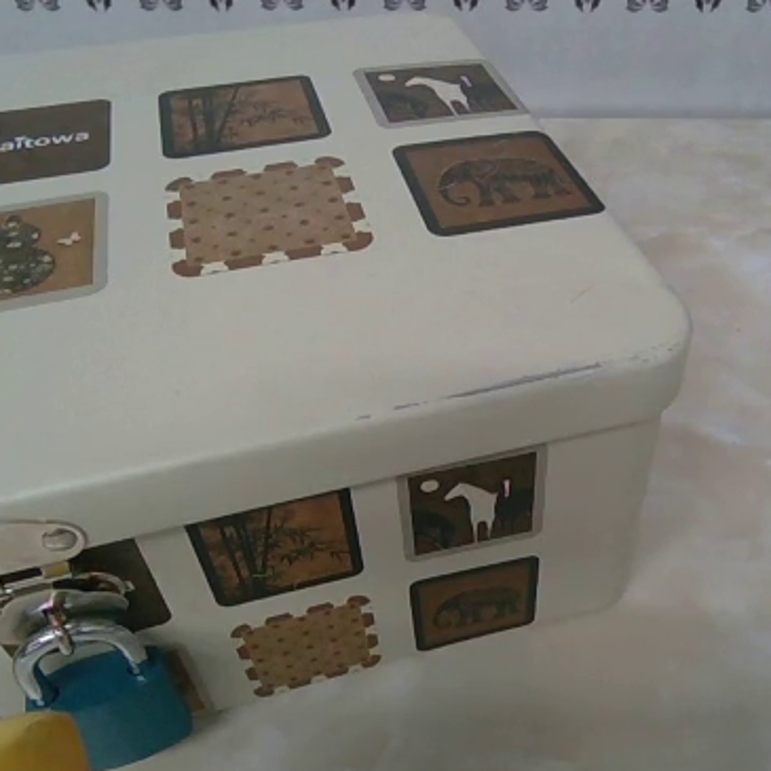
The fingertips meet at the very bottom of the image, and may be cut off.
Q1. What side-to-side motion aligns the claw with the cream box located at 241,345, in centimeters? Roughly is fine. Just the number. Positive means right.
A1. -4

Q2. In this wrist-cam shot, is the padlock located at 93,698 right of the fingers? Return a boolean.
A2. false

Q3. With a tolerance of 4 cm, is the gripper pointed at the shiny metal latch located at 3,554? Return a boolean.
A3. false

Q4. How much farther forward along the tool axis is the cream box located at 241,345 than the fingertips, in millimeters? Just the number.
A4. 69

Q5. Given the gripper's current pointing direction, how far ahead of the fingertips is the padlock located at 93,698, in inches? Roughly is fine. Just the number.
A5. 2

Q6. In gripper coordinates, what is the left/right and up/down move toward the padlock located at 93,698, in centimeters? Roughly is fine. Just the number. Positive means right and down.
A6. [-7, 4]

